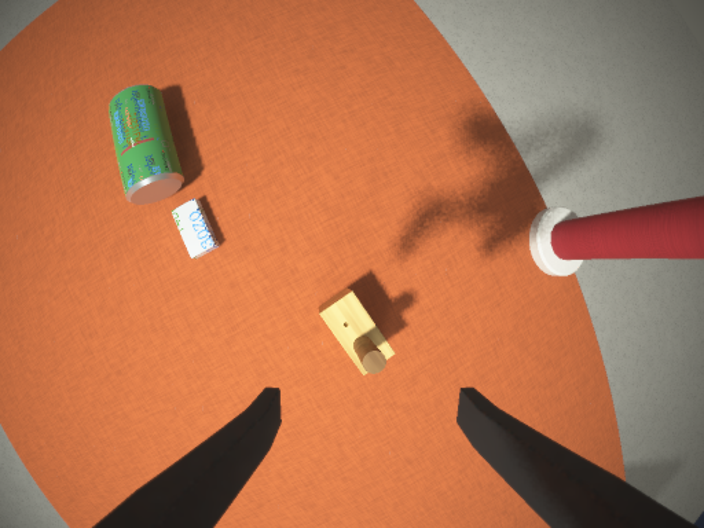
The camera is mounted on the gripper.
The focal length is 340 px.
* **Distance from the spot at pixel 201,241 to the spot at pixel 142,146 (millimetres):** 116mm
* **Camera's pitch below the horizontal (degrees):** 83 degrees
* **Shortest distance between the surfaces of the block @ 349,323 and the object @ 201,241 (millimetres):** 124mm
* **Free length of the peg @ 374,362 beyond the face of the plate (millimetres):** 60mm
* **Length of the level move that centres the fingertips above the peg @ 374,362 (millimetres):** 24mm
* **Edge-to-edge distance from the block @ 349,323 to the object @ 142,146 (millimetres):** 194mm
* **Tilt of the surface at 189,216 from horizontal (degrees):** 0 degrees
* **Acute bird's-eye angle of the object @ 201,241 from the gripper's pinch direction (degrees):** 62 degrees
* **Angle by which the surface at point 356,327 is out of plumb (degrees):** 89 degrees
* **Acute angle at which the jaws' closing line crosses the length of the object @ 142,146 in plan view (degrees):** 67 degrees
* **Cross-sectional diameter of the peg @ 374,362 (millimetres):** 18mm
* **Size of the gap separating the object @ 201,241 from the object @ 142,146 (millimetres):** 20mm
